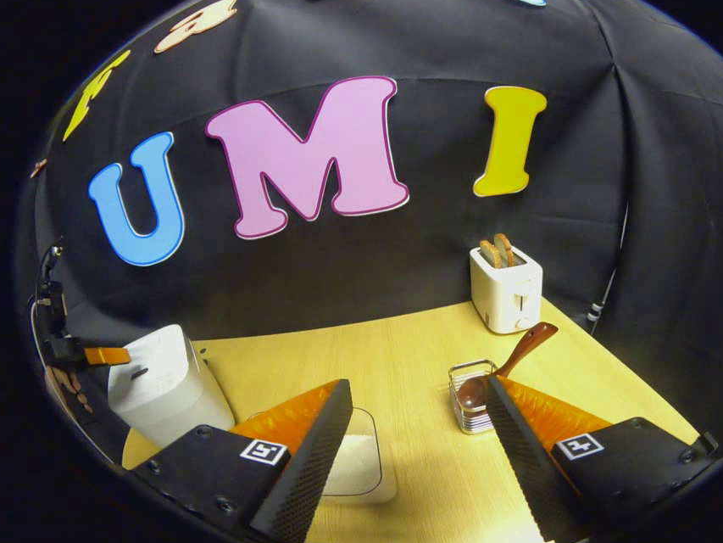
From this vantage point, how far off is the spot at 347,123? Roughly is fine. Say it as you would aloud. Four hundred twenty-four millimetres
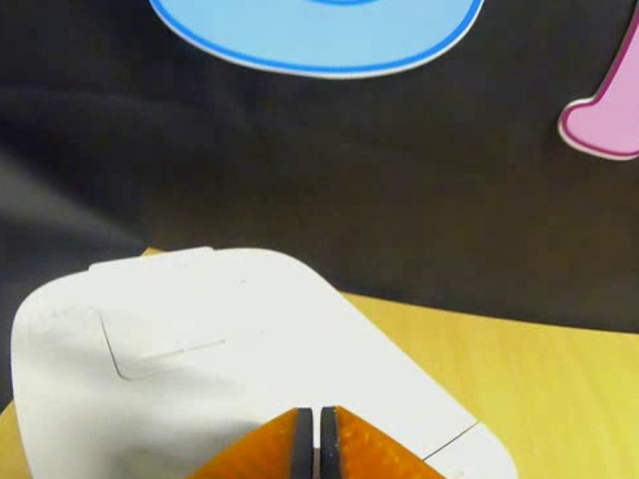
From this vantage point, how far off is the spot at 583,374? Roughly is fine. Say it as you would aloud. Four hundred ninety-two millimetres
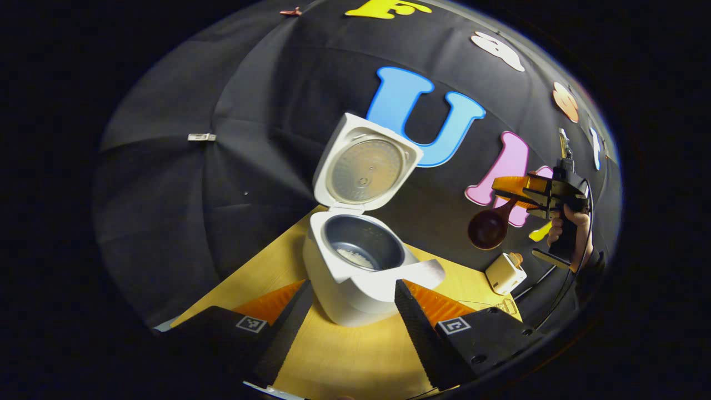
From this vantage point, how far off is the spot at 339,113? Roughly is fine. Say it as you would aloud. Four hundred sixty-seven millimetres
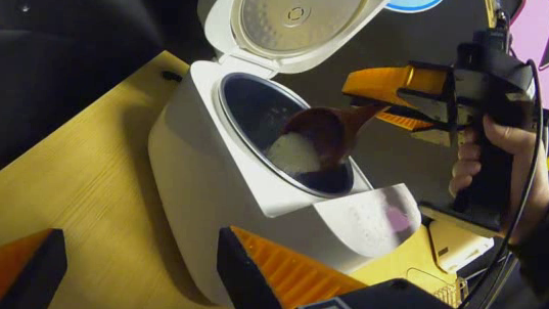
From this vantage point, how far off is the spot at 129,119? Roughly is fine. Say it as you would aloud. Four hundred twenty-six millimetres
